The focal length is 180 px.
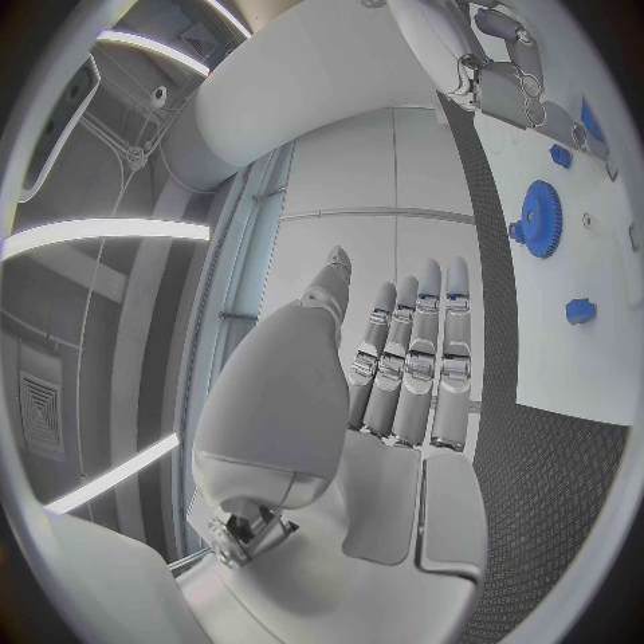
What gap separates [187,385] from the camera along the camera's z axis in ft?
4.503

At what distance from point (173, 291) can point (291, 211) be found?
56.03 inches

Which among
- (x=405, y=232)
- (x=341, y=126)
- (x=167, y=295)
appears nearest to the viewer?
(x=405, y=232)

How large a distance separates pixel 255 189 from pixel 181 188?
89.7 centimetres

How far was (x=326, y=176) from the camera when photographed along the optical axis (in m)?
1.086

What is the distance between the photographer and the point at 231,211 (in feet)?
5.294

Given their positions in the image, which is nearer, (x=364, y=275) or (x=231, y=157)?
(x=364, y=275)

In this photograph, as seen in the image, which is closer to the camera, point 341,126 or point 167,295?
point 341,126

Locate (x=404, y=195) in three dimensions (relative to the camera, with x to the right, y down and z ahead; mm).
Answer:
(453, -600, 876)

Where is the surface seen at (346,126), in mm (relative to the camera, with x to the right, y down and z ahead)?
(170, -1263, 1098)

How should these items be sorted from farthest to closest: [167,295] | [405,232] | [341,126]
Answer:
1. [167,295]
2. [341,126]
3. [405,232]

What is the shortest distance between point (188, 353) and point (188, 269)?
70.7cm

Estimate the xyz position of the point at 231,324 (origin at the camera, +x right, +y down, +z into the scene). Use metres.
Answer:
(-0.912, -0.015, 1.618)

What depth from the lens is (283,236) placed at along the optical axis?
3.707ft

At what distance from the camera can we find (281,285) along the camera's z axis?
3.548 feet

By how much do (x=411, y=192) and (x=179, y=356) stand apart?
6.806 ft

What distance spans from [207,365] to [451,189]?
2.232 meters

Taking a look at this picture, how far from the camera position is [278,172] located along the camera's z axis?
1.762 metres

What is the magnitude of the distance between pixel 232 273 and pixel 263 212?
608 mm

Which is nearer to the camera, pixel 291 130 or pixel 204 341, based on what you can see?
pixel 291 130

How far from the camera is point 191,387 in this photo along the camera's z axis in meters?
1.397

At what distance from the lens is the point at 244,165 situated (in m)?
1.329

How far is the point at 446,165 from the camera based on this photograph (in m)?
0.794
